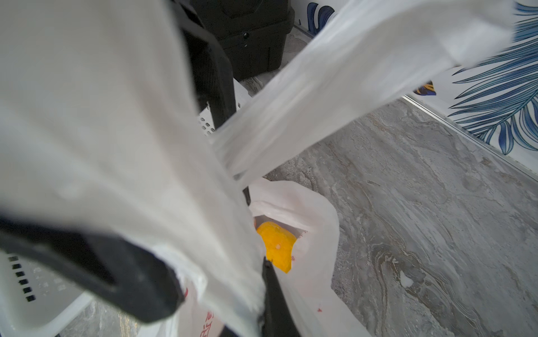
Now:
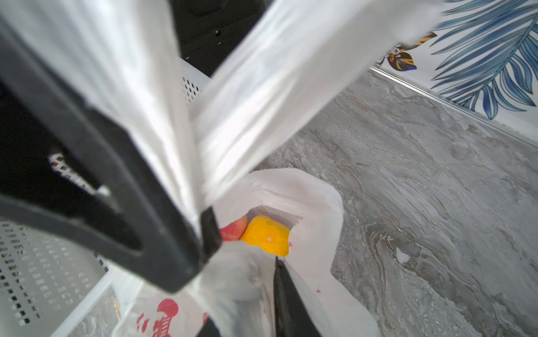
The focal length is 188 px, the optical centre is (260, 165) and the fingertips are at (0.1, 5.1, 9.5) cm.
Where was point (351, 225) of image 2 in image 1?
[357, 242]
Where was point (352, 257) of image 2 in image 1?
[356, 274]
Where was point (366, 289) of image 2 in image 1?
[366, 308]
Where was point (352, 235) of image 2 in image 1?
[358, 252]
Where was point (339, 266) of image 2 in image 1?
[342, 282]
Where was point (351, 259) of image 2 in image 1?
[355, 276]
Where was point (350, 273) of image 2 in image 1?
[352, 290]
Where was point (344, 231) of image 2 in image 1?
[350, 248]
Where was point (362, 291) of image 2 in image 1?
[362, 310]
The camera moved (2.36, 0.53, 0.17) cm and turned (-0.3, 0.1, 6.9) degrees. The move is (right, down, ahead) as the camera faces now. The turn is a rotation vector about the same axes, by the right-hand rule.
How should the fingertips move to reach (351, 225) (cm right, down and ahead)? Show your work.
In image 1: (357, 242)
Lens distortion: small
Without the rotation = (357, 242) rotated by (0.3, -0.1, -6.9) degrees = (365, 229)
Parallax in x = 365 - 351 = 14 px
Pixels from centre = 365 - 260 = 105 px
Depth = (focal length · move right - pixels from centre · move ahead) / parallax = (188 · 2.36 - 105 · 0.17) / 14 = (443.68 - 17.85) / 14 = 425.83 / 14 = 30.4 cm
Right of the camera ≈ 14.7 cm
Down from the camera ≈ 9.0 cm
Offset = (right, down, depth) - fingertips = (14.7, 9.0, 30.4) - (0.1, 5.1, 9.5) = (14.6, 3.9, 20.9) cm
Between the fingers? no
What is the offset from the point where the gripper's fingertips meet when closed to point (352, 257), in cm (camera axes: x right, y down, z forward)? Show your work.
In image 1: (356, 274)
Lens distortion: small, but non-square pixels can throw off triangulation
Estimated depth ≈ 29.4 cm
Right of the camera ≈ 14.3 cm
Down from the camera ≈ 13.4 cm
Offset = (right, down, depth) - fingertips = (14.3, 13.4, 29.4) - (0.1, 5.1, 9.5) = (14.2, 8.3, 19.9) cm
Between the fingers? no
